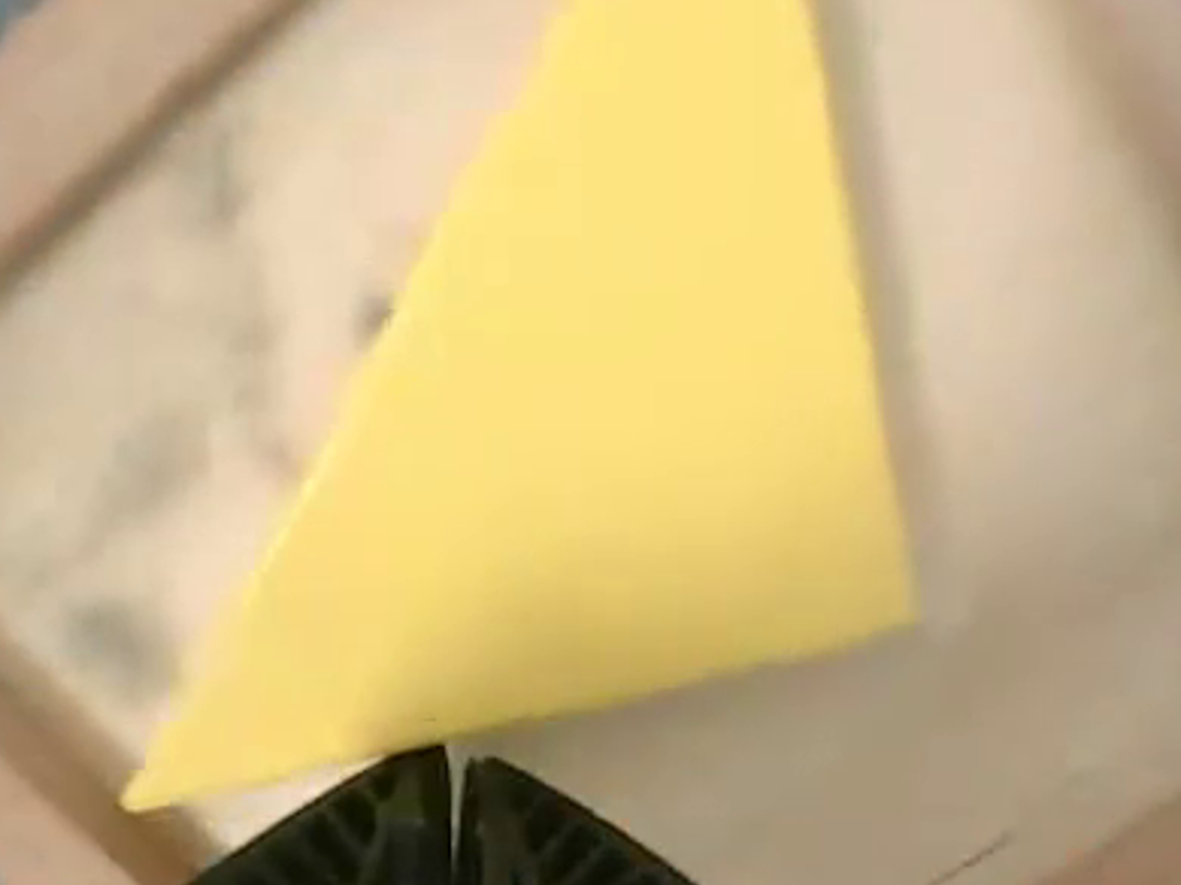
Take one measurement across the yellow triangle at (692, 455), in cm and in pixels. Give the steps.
Actual size ~ 4.9 cm
Opposite edges: (401, 297), (909, 574)
Apparent size = sqrt((909 - 401)**2 + (574 - 297)**2) = 579 px
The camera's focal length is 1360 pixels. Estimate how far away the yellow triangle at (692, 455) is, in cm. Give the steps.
Depth = focal length * actual size / apparent size = 1360 * 4.9 / 579 = 11.5 cm
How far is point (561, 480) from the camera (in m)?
0.11
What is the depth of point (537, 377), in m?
0.11
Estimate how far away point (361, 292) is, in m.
0.11
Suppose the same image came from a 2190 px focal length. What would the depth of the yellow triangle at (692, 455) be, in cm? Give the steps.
Depth = focal length * actual size / apparent size = 2190 * 4.9 / 579 = 18.5 cm
